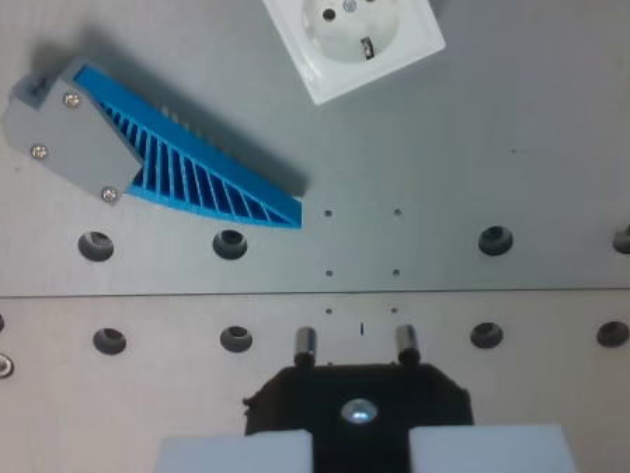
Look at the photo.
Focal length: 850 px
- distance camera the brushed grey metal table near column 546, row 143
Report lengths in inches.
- I'd say 16.6 in.
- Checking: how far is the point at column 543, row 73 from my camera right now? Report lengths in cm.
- 40.5 cm or so.
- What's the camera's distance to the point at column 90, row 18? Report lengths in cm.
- Its depth is about 39.5 cm.
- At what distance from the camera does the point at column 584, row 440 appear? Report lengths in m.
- 0.517 m.
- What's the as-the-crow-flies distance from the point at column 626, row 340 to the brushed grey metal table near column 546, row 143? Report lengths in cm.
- Around 13.4 cm.
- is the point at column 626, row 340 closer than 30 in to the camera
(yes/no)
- Yes.
